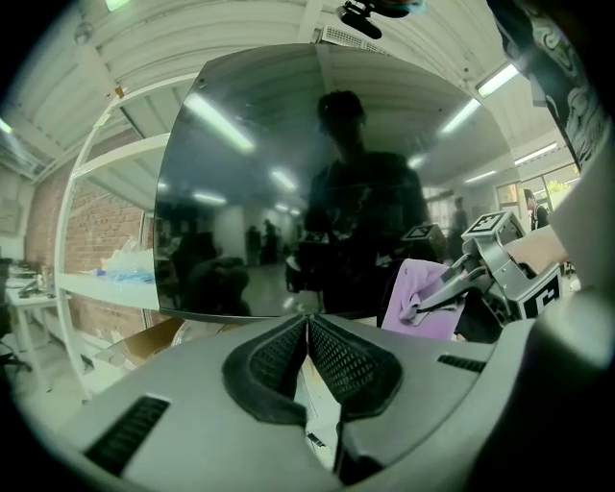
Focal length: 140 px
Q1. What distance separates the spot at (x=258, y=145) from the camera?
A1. 19.9 cm

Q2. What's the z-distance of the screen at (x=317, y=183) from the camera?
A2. 19.8 cm

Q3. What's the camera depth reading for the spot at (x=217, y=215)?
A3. 20.5 cm

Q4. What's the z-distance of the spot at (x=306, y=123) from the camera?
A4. 19.8 cm

